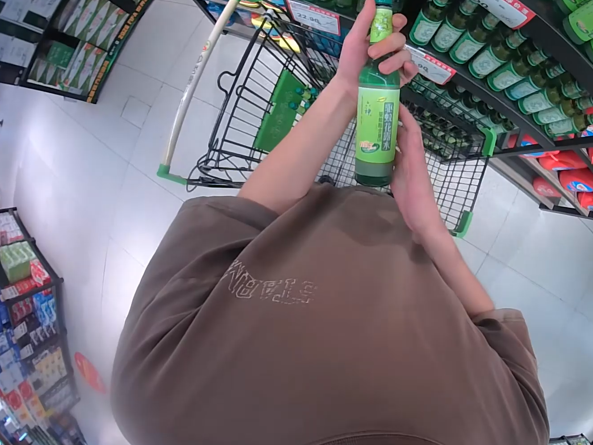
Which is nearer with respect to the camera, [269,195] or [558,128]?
[269,195]

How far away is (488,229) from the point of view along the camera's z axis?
1.31 m

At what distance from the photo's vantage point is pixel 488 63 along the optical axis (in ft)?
1.27

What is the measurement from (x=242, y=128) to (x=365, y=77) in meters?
0.50

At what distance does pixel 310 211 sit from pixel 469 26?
18.21 inches

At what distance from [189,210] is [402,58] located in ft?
1.01

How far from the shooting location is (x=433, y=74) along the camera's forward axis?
52.6 centimetres

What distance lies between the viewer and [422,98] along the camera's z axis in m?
0.73

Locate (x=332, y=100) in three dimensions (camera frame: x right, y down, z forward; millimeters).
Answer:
(41, -151, 315)

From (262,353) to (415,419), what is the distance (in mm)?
121

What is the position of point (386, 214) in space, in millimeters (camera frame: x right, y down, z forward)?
(132, -11, 391)

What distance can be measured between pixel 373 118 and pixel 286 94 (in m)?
0.59

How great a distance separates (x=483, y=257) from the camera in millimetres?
1332

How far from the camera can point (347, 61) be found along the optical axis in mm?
278

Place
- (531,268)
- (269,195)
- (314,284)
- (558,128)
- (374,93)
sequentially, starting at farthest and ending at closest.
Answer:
1. (531,268)
2. (558,128)
3. (269,195)
4. (374,93)
5. (314,284)

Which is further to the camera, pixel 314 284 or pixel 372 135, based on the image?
pixel 372 135

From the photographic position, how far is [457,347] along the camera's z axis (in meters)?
0.21

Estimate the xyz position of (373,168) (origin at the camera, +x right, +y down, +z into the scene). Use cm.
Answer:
(9.1, -6.5, 31.5)

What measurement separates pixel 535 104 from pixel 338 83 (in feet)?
1.56

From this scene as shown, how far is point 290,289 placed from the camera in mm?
228

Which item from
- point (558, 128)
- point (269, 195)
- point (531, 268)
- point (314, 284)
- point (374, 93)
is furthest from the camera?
point (531, 268)

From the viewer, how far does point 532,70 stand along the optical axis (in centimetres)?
32.5
